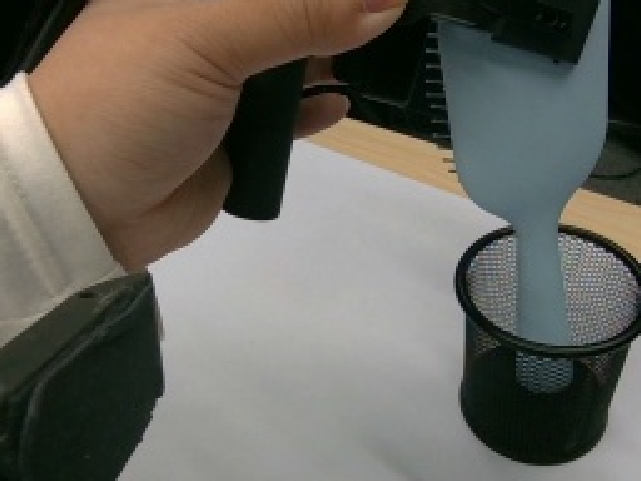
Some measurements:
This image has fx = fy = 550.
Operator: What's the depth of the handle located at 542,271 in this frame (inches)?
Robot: Approx. 9.6 inches
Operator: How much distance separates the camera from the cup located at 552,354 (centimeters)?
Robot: Approx. 21.9 centimeters
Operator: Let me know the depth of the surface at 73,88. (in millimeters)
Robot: Approx. 157 millimeters
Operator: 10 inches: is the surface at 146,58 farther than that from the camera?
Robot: No
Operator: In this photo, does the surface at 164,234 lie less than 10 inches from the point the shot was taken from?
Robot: Yes
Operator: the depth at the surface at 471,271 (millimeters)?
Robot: Approx. 271 millimeters
